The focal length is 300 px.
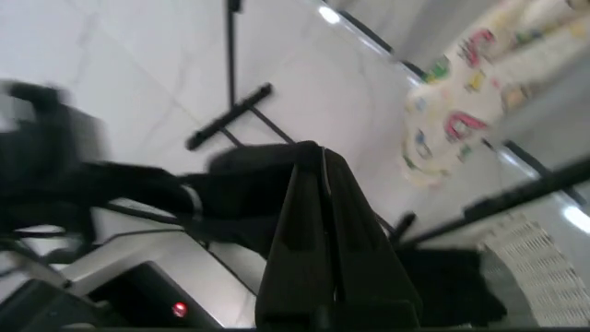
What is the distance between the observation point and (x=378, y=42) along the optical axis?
1.408 m

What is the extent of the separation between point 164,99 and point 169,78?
9.4 centimetres

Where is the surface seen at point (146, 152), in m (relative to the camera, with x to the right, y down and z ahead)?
(-0.487, -0.045, 0.989)

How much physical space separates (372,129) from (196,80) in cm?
72.2

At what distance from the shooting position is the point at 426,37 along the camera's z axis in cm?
126.1

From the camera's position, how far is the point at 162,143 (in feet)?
3.328

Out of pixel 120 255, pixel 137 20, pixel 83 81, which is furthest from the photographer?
pixel 137 20

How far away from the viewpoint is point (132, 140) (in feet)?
3.268

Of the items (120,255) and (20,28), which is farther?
(20,28)

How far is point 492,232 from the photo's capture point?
711 millimetres

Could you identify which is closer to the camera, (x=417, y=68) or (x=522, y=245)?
(x=522, y=245)

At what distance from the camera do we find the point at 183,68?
1.157m

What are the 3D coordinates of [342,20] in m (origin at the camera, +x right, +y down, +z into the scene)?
(0.239, -0.702, 1.436)

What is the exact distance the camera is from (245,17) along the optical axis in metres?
1.340

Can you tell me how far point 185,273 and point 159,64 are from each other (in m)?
0.847

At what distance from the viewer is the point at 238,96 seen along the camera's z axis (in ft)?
3.795

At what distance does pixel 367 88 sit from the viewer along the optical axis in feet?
4.267

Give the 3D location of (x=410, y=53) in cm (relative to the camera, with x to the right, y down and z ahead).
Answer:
(52.9, -50.5, 133.6)

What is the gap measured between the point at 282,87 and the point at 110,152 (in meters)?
0.669

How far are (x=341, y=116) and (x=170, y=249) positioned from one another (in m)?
0.824

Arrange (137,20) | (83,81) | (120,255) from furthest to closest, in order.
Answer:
(137,20)
(83,81)
(120,255)

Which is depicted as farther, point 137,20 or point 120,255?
point 137,20

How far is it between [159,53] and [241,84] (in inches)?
13.40
